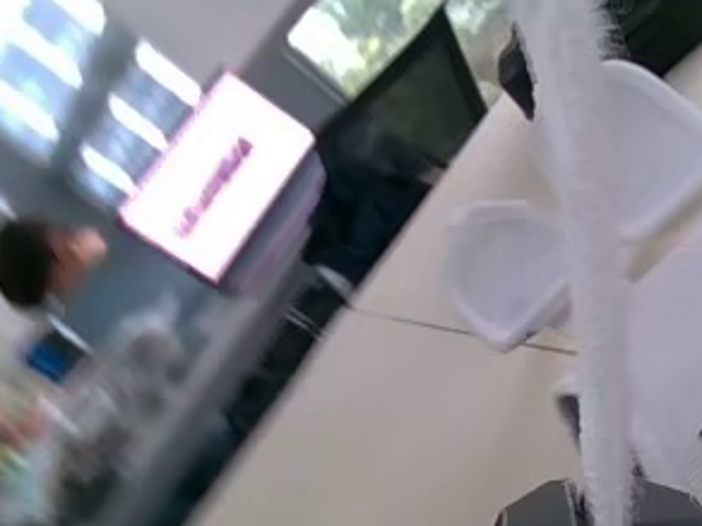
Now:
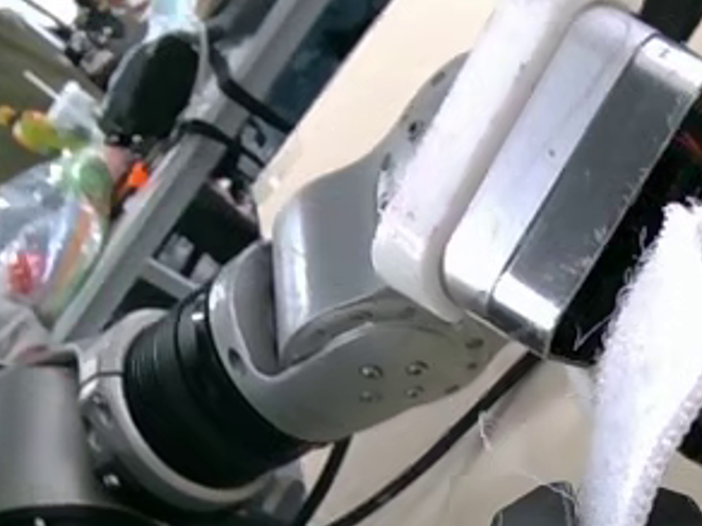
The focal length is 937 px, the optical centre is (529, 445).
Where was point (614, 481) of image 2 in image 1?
moved
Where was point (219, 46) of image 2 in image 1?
out of view
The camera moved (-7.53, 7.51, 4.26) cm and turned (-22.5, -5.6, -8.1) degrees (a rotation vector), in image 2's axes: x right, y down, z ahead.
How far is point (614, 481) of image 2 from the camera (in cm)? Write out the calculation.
Match in image 1: it moved, so can't triangulate
Estimated depth ≈ 7.7 cm
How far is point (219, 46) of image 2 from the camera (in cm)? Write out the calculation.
Match in image 1: out of view, so can't triangulate
Estimated depth ≈ 130.2 cm
